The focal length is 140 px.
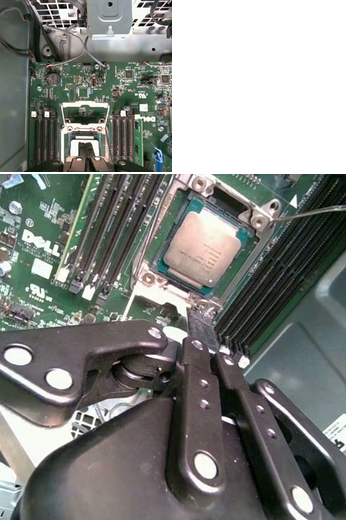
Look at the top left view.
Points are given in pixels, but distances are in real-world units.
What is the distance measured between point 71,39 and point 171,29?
15.1 centimetres

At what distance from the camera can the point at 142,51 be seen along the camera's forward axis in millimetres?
253

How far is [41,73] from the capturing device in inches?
9.15

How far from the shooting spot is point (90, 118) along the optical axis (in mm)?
228

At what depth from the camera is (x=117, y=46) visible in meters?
0.253

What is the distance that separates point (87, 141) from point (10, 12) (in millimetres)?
206

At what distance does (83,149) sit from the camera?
13.2 cm

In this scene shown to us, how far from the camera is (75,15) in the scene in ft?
0.687

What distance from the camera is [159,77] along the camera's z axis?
23.5cm

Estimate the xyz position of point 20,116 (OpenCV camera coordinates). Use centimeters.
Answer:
(-9.6, 4.5, 19.9)

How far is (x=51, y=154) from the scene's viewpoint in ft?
0.722

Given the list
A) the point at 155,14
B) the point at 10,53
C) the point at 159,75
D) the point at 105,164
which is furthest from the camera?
the point at 159,75

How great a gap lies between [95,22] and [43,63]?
4.66 inches

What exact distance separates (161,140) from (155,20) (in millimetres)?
180

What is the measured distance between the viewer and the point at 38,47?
24.9 cm

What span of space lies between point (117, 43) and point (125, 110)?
0.388 feet

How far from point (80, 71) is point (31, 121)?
0.376ft

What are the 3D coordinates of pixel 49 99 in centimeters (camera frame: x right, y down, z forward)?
(-6.0, 2.1, 22.9)

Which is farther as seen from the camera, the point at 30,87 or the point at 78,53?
the point at 78,53

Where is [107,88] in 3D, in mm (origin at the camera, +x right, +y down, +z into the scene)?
(35, 4, 232)

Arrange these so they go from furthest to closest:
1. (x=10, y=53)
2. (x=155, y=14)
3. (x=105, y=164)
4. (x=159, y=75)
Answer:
1. (x=159, y=75)
2. (x=155, y=14)
3. (x=10, y=53)
4. (x=105, y=164)
